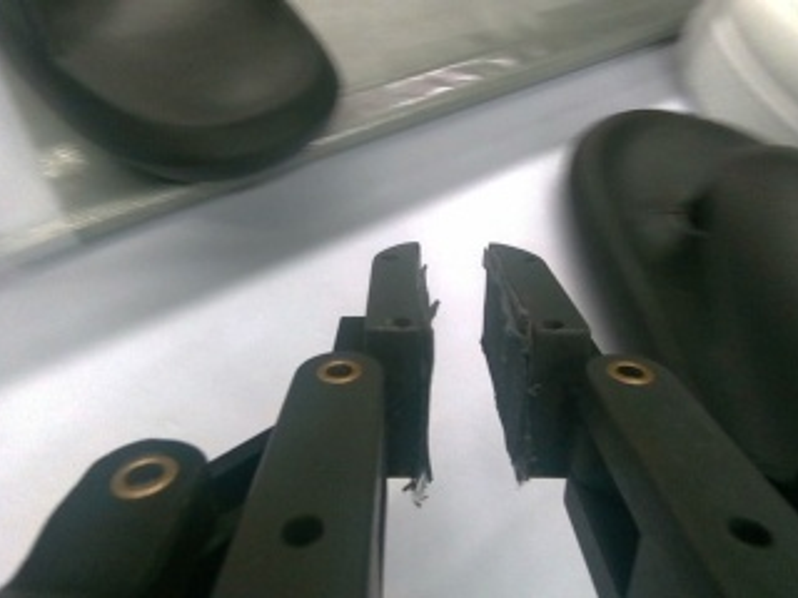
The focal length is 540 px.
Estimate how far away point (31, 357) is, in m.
0.149
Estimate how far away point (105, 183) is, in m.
0.184
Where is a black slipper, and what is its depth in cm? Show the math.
Location: (193, 83)
Edge pixels: (43, 89), (335, 89)
Size in the image = 335 - 43 = 292 px
Real size ≈ 9.2 cm
Depth = focal length × real size / size in the image = 540 × 9.2 / 292 = 17.0 cm
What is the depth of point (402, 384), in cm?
8.3
